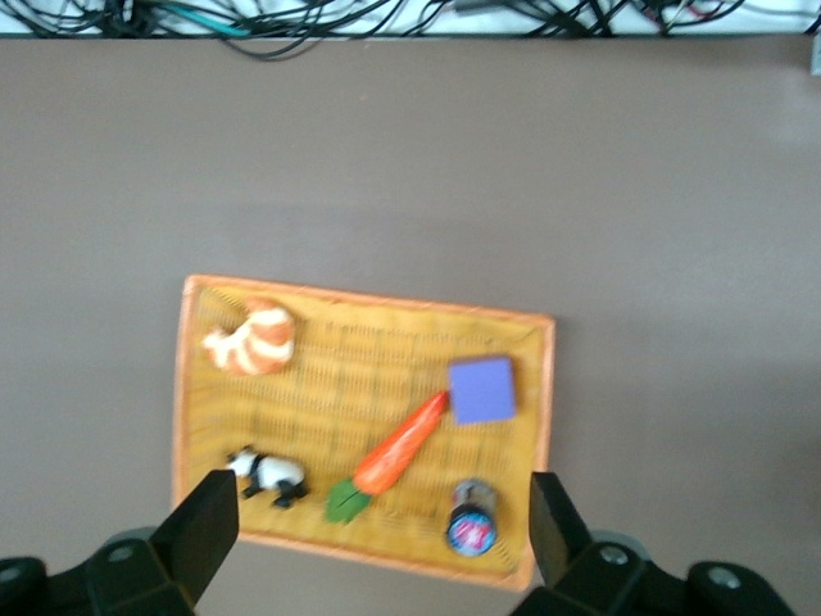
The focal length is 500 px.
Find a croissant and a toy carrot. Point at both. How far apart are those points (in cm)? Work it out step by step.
Croissant: pixel (258, 347), depth ≈ 54.4 cm
Toy carrot: pixel (386, 462), depth ≈ 54.2 cm
Gap in the image plane ≈ 18.9 cm
Depth gap = 54.4 - 54.2 = 0.2 cm
Total distance = sqrt(gap in the image plane^2 + depth gap^2) = sqrt(18.9^2 + 0.2^2) = 18.9 cm
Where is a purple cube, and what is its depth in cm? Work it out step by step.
Pixel: (482, 397)
Opposite edges: (478, 359), (485, 421)
Size in pixels = sqrt((485 - 478)^2 + (421 - 359)^2) = 62 px
True size ≈ 6.4 cm
Distance from the camera = focal length * true size / size in pixels = 500 * 6.4 / 62 = 51.6 cm
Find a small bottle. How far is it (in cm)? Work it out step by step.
Pixel: (471, 529)
Opposite edges: (450, 517), (493, 517)
Size in pixels = 493 - 450 = 43 px
True size ≈ 4.2 cm
Distance from the camera = focal length * true size / size in pixels = 500 * 4.2 / 43 = 48.8 cm
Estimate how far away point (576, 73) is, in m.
0.548
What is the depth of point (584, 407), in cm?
55.7
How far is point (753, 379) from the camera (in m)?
0.537
